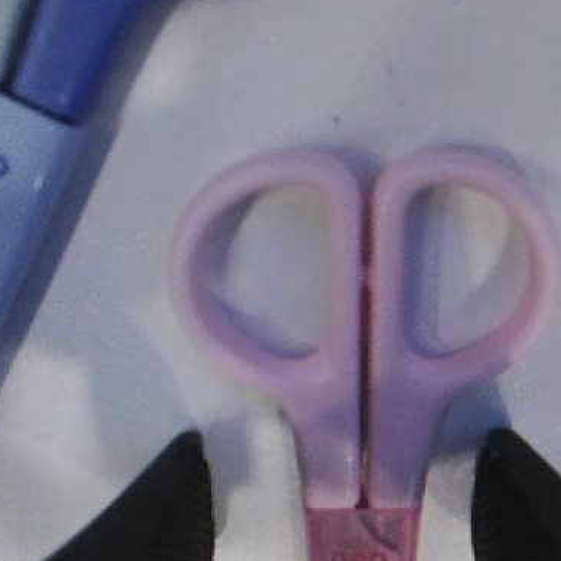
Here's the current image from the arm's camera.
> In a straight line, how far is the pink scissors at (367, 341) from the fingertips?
22 mm
